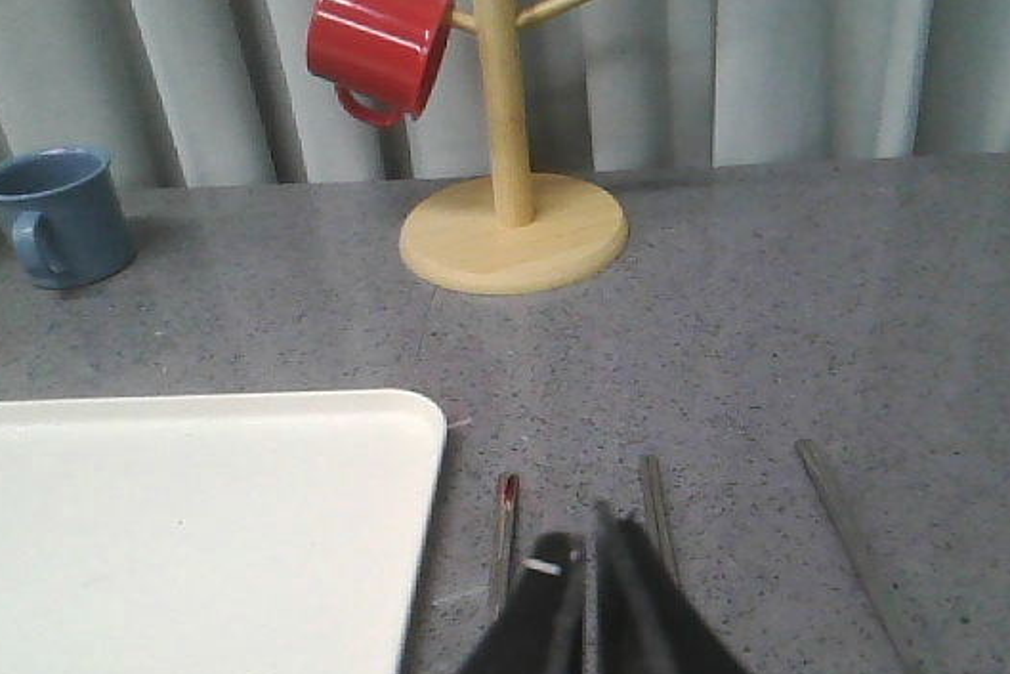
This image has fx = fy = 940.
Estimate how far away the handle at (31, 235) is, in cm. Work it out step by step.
Physical span: about 4.1 cm
Edges: (22, 212), (48, 276)
Span in the image = sqrt((48 - 22)^2 + (276 - 212)^2) = 69 px
Distance from the camera = focal length * physical span / span in the image = 940 * 4.1 / 69 = 55.9 cm
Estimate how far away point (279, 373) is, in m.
0.51
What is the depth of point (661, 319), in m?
0.53
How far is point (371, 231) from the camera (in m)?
0.64
